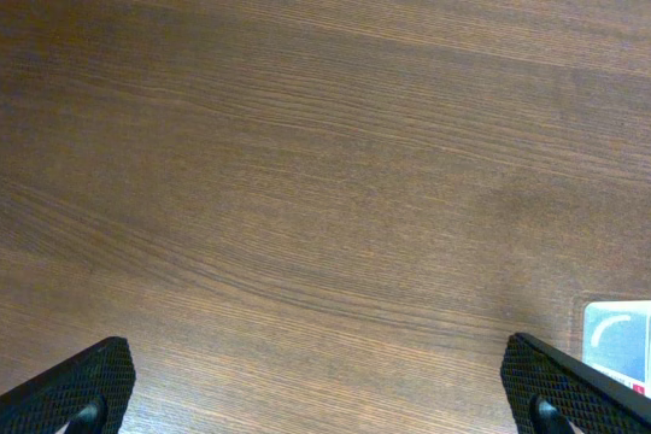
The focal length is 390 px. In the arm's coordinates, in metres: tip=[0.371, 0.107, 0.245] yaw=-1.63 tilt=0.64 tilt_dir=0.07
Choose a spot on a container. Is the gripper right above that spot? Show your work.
Container: at (645, 335)
Going straight down, the gripper lands at: (346, 307)
Error right in the image ~ 0.248 m
Error up in the image ~ -0.021 m
Image right, in the arm's axes = (cos(yaw), sin(yaw)) = (cos(-1.63), sin(-1.63)) = (-0.059, -0.998)
Image up, in the arm's axes = (-sin(yaw), cos(yaw)) = (0.998, -0.059)
Move = error right * image right + error up * image up = 0.248 * (-0.059, -0.998) + (-0.021) * (0.998, -0.059) = (-0.036, -0.246) m
New position = tip + move = (0.371, 0.107) + (-0.036, -0.246) = (0.335, -0.139) m
Distance to move = sqrt((-0.036)**2 + (-0.246)**2) = 0.249 m
Lined up (within 0.02 m)? 0.249 >= 0.02, so no
